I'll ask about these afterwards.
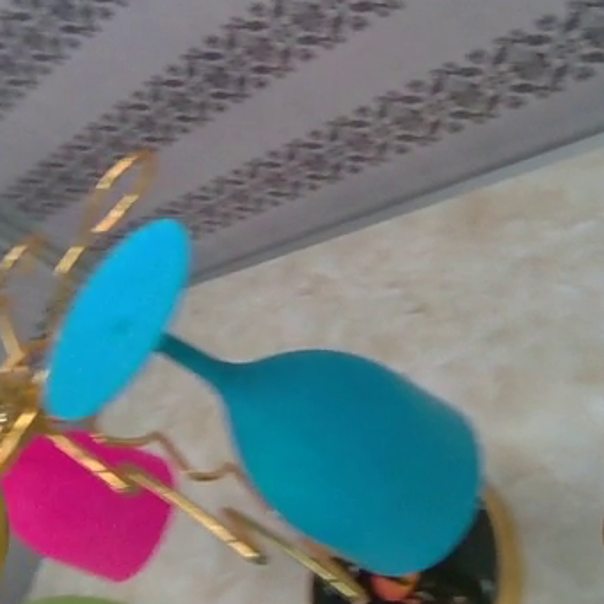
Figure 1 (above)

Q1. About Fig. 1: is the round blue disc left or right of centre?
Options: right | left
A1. left

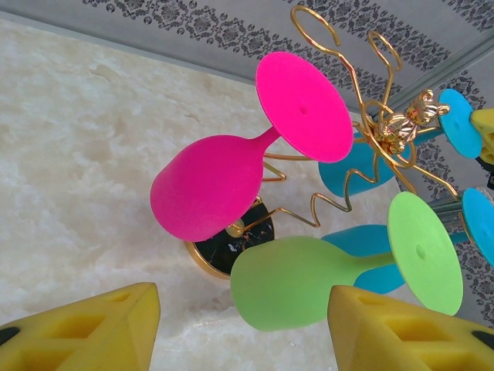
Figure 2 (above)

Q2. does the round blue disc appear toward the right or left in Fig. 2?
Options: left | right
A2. right

